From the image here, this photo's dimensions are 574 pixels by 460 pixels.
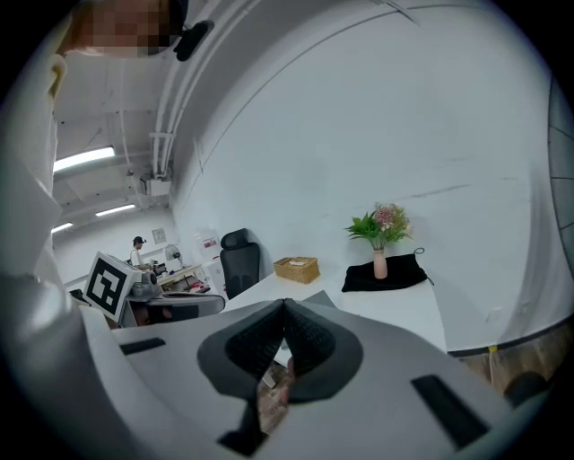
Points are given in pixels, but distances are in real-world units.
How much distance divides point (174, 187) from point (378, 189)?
4153mm

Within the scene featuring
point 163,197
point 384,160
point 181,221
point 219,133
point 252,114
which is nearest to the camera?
point 384,160

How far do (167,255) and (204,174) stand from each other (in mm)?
3526

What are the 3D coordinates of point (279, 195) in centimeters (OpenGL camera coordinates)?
(-4.8, 24.5, -88.6)

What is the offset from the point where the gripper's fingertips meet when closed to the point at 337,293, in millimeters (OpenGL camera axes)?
(218, -199, -407)

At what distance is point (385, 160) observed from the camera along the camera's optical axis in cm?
47.1

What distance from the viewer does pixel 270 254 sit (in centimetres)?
109.8

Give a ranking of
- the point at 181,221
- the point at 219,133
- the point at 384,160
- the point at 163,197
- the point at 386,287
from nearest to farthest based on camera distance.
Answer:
the point at 386,287, the point at 384,160, the point at 219,133, the point at 181,221, the point at 163,197

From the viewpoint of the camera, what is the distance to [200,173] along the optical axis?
1.607 m

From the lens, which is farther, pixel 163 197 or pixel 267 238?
pixel 163 197

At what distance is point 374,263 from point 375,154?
0.479 metres

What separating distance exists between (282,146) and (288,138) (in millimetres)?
60

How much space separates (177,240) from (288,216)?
15.847ft

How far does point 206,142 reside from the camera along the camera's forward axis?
53.07 inches

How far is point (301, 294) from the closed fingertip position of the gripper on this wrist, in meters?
0.543

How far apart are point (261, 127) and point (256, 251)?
95.4 centimetres

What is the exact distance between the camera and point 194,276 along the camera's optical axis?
3.706m

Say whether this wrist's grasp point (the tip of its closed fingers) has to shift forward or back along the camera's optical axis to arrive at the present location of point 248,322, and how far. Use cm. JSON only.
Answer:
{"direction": "back", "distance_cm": 3.4}

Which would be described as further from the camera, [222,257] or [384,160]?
[222,257]

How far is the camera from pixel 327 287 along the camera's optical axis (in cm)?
57.4

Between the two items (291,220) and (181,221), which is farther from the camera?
(181,221)

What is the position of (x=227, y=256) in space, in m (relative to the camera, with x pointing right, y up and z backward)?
(-0.586, -0.241, -1.271)

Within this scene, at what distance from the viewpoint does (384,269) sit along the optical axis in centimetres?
48.4

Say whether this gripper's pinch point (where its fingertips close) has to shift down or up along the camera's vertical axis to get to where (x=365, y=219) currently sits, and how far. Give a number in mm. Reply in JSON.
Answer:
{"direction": "up", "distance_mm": 104}

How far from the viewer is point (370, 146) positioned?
491mm

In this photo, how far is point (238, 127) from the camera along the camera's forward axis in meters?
0.960

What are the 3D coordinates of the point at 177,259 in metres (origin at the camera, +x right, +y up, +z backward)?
(-2.226, -0.550, -2.298)
